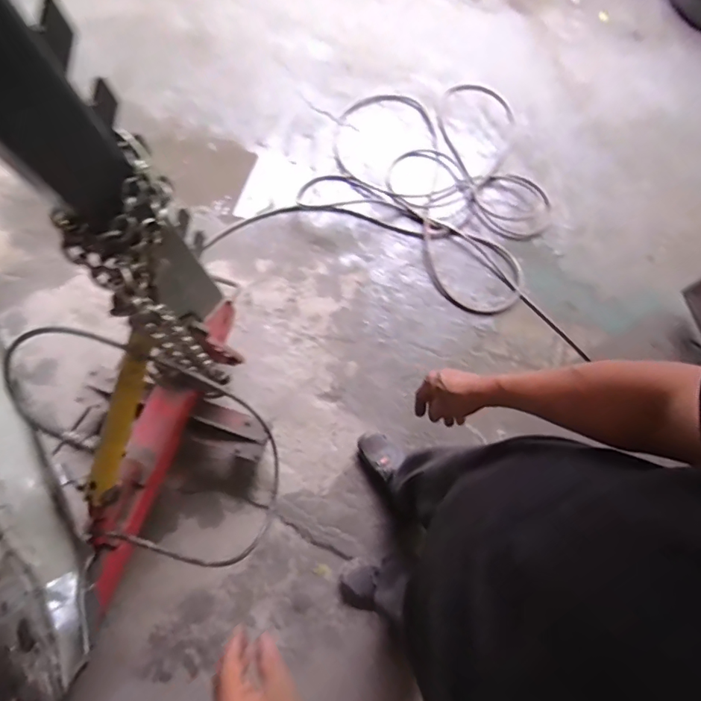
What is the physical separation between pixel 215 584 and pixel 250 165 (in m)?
1.430

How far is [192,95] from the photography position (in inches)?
72.61

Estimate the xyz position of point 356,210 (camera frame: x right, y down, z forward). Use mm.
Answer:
(20, -509, 1689)

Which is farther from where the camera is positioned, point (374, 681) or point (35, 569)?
point (374, 681)

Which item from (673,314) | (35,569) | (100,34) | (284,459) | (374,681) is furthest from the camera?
(100,34)

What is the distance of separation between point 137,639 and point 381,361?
1017mm

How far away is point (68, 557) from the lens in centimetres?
104.6

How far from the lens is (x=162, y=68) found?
1862mm

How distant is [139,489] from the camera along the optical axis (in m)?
1.151

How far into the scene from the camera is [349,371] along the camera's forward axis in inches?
58.69

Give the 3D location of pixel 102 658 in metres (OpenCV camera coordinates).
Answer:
(-0.631, 0.783, 1.181)

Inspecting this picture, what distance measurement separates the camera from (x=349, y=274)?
63.29 inches

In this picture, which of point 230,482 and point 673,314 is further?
point 673,314

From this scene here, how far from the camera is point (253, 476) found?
1.318 metres

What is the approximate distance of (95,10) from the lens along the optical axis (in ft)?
6.120

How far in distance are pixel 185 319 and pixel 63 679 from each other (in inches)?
30.03

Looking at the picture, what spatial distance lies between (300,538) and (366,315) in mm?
718

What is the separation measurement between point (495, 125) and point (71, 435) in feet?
5.813

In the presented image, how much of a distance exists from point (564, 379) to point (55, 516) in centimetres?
117.0

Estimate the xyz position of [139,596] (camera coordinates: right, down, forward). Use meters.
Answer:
(-0.568, 0.660, 1.247)

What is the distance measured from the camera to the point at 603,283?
172.2cm

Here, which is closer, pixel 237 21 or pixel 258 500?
pixel 258 500

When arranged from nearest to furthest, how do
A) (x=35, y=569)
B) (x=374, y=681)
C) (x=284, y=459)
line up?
(x=35, y=569)
(x=374, y=681)
(x=284, y=459)
